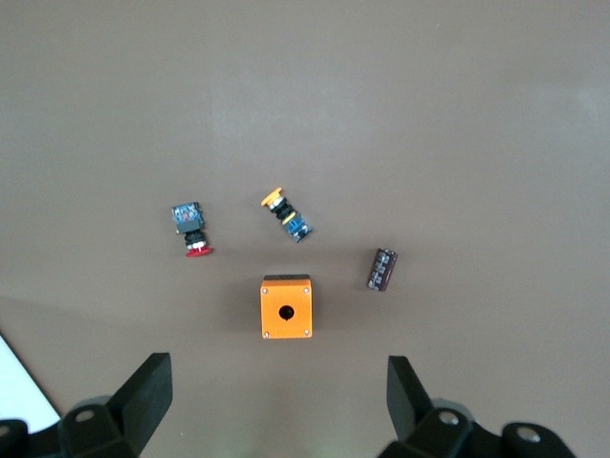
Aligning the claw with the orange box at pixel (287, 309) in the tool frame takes 2 centimeters to the left and 10 centimeters down.
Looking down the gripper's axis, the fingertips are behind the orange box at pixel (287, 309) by 37 centimeters.
